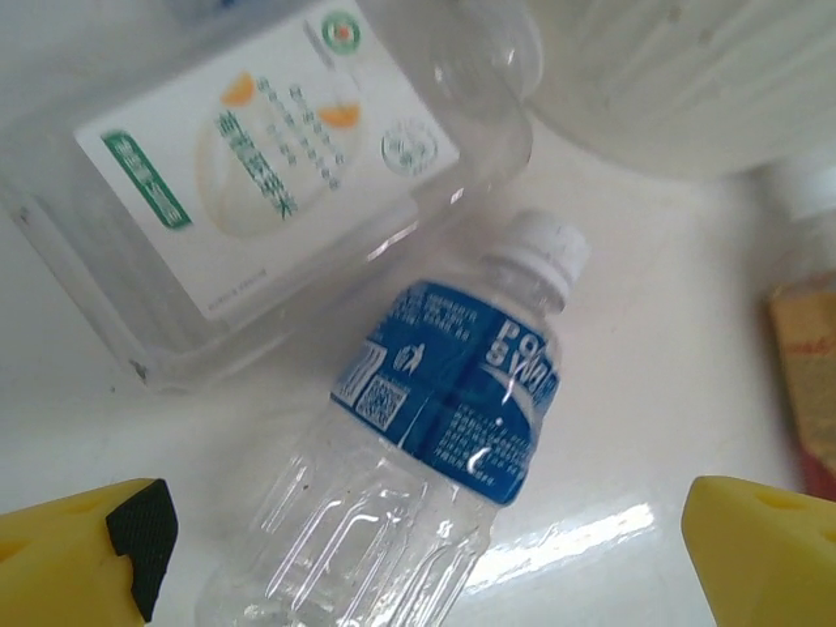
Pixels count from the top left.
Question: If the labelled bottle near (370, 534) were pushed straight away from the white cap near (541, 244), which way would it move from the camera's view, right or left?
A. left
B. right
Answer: A

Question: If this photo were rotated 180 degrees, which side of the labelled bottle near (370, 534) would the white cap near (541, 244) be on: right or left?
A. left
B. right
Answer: A

